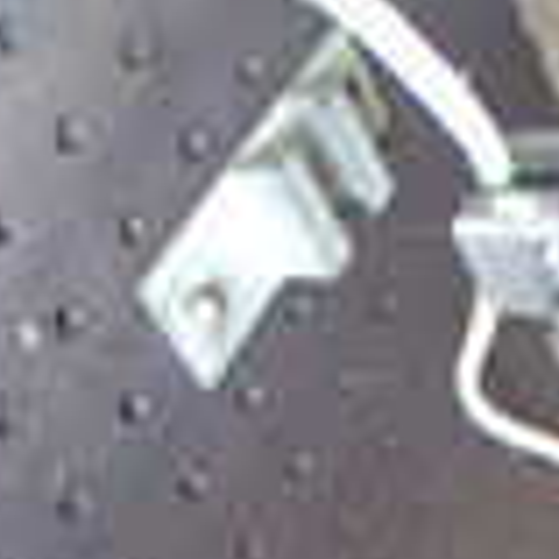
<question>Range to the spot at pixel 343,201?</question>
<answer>238 mm</answer>
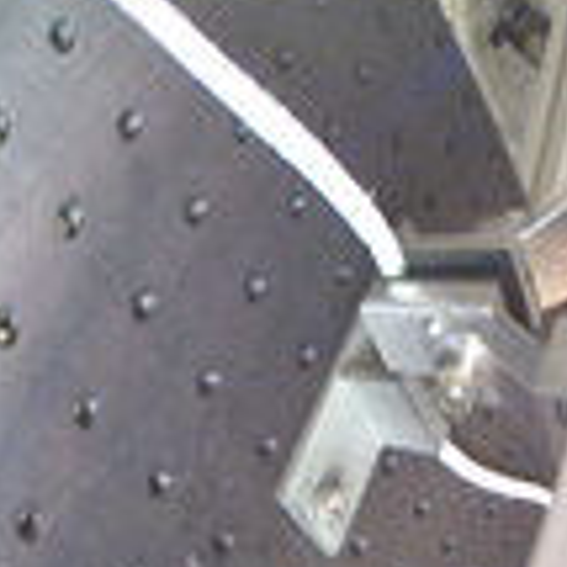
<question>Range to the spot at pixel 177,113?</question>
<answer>150 mm</answer>
